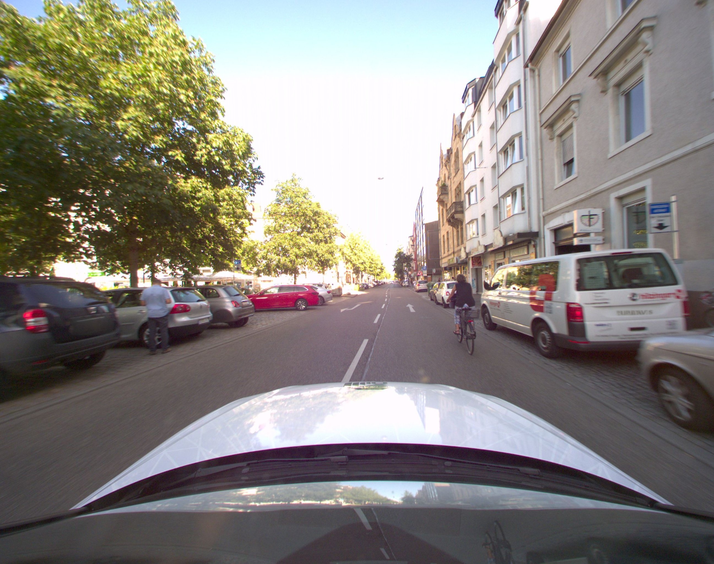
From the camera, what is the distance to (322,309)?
15829 mm

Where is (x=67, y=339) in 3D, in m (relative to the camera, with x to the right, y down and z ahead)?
(-4.20, 0.83, 3.81)

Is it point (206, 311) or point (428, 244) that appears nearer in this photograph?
point (206, 311)

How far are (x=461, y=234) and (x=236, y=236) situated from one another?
2303 cm

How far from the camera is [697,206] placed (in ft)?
20.5

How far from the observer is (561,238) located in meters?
12.2

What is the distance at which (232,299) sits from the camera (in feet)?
30.0

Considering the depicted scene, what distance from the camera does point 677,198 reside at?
6673 mm

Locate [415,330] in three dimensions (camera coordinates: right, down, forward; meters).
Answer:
(1.67, 1.53, 8.32)

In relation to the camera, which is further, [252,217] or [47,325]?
[252,217]

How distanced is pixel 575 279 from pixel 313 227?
21240mm

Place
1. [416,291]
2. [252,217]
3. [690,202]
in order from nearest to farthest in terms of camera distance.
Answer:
[690,202], [252,217], [416,291]

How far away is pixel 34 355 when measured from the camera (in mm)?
3522

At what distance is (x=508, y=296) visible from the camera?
6514 millimetres

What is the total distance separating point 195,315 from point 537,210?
15.0 meters

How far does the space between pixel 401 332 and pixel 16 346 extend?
729 centimetres

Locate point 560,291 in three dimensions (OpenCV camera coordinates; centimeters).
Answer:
(346, 19, 465)

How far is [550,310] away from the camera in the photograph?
4882 millimetres

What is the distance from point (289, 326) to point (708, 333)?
9320mm

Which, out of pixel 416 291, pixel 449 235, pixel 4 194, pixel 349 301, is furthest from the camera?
pixel 416 291

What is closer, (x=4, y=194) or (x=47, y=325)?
(x=47, y=325)

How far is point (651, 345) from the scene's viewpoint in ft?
9.75

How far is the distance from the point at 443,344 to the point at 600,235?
750 centimetres
